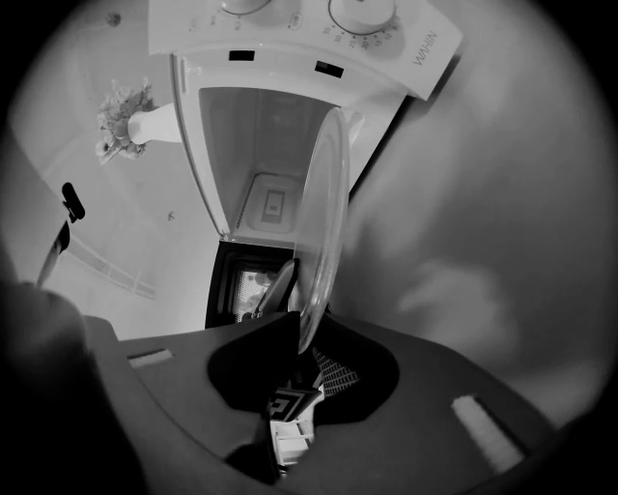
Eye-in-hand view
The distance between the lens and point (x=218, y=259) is 28.9 centimetres.
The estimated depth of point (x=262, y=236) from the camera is 33.0 centimetres.
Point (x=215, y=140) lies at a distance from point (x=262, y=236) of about 21.5 centimetres.
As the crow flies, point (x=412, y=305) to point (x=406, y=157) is 14.2 centimetres.
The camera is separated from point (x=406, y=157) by 12.0 centimetres.
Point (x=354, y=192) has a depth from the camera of 21.4 centimetres.
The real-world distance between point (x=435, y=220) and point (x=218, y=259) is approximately 36.1 centimetres.
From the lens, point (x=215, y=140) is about 15.4 centimetres away.
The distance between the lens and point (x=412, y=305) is 10.7 centimetres.
